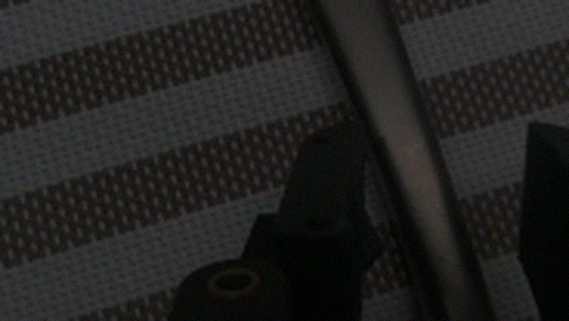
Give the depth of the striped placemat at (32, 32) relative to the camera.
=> Approximately 12.7 centimeters.
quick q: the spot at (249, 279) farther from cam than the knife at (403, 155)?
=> no
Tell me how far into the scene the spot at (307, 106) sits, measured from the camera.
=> It's about 12.0 centimeters away.
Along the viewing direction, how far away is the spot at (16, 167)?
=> The depth is 12.2 centimeters.
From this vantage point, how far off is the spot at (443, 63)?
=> Depth: 12.0 centimeters.
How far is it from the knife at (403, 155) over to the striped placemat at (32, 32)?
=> Around 7.1 centimeters.
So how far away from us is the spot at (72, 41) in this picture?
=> I'd estimate 12.6 centimeters.
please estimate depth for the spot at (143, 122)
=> I'd say 12.2 centimeters.
